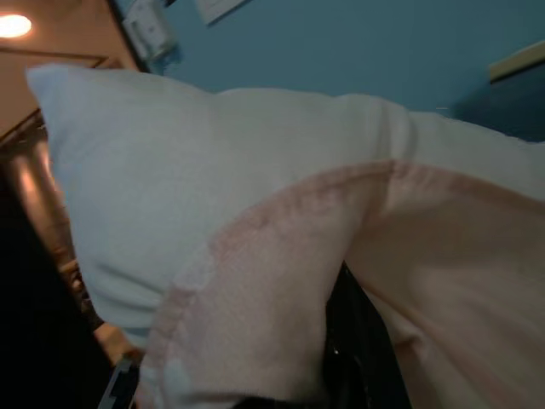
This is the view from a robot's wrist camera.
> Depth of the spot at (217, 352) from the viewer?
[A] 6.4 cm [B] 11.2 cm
[A] 6.4 cm
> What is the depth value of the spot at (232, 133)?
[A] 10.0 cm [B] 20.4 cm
[A] 10.0 cm
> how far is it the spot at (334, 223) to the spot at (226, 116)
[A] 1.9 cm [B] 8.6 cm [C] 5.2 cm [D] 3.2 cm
[C] 5.2 cm
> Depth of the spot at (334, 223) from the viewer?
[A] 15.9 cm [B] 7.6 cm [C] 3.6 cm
[B] 7.6 cm
